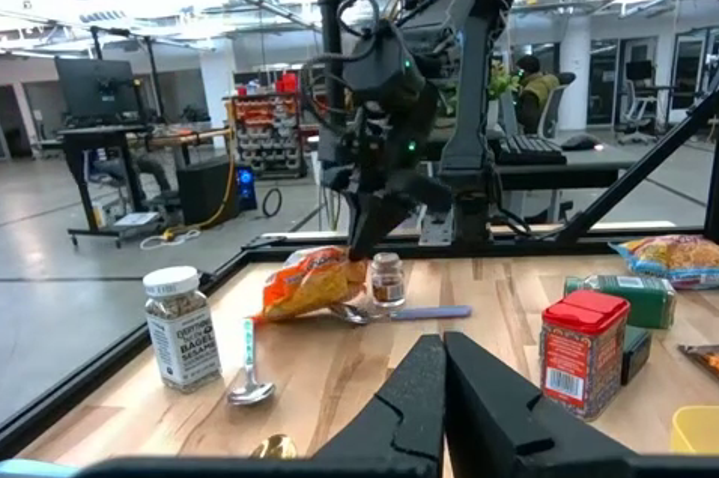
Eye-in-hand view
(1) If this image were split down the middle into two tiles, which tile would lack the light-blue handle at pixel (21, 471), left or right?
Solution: right
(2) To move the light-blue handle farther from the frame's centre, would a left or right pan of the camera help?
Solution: right
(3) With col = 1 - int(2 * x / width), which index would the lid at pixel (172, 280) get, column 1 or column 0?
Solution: column 1
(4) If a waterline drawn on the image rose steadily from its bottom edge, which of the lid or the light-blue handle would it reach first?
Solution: the light-blue handle
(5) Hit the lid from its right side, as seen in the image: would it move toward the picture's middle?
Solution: no
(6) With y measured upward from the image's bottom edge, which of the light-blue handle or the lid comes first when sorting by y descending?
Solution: the lid
